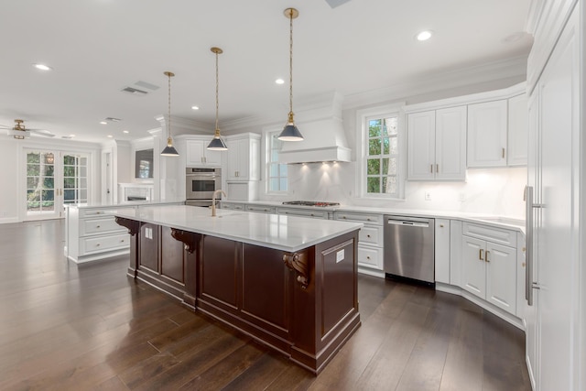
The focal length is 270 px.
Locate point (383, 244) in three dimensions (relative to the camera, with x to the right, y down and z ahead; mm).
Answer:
(1268, 695, 3744)

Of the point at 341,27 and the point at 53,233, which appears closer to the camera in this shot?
the point at 341,27

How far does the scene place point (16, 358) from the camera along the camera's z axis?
1998 mm

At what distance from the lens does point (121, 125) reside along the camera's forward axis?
23.2ft

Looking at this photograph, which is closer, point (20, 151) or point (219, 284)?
point (219, 284)

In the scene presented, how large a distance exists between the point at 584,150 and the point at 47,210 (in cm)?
1237

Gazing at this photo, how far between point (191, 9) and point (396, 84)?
9.90ft

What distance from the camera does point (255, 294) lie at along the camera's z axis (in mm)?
2314

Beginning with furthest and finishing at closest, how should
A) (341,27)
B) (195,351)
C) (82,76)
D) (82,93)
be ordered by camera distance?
(82,93) > (82,76) > (341,27) > (195,351)

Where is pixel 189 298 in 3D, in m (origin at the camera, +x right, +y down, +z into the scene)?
(-1.12, 1.11, 2.89)

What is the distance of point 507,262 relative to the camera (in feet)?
8.71

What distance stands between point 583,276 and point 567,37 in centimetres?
95

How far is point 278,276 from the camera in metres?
2.16

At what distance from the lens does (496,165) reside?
3.13m

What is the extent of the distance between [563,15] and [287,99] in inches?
158

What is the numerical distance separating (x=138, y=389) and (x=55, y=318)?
159 cm

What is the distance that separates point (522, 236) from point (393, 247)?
142cm

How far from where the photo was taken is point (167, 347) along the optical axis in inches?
85.4

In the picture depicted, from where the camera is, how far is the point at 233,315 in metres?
2.49

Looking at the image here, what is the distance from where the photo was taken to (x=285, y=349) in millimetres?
2105

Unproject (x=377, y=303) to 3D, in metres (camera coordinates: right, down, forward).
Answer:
(0.96, 1.23, 3.02)

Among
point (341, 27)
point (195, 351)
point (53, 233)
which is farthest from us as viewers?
point (53, 233)

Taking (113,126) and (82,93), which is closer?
(82,93)
